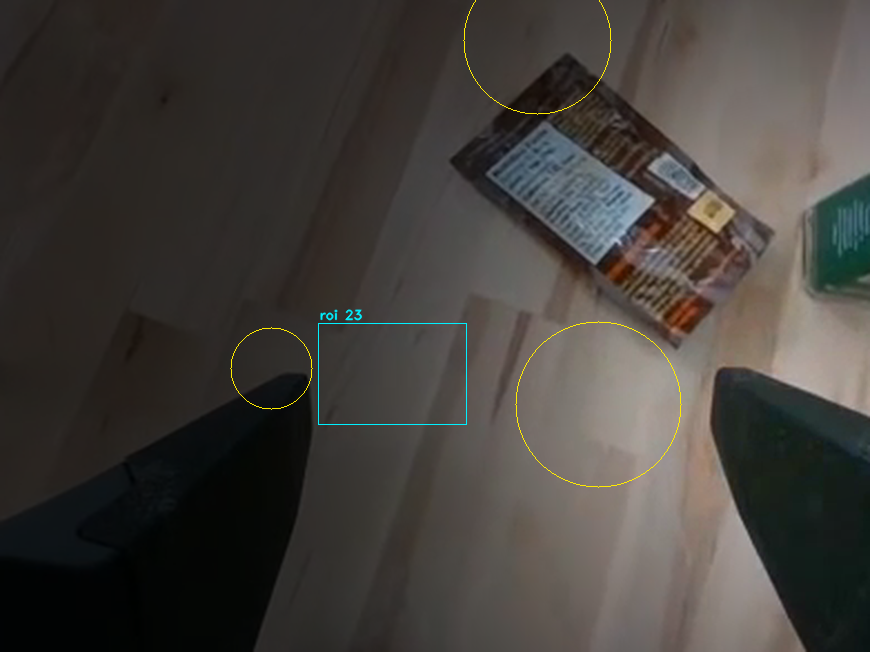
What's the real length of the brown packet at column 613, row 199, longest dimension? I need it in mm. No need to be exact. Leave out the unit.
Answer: 126
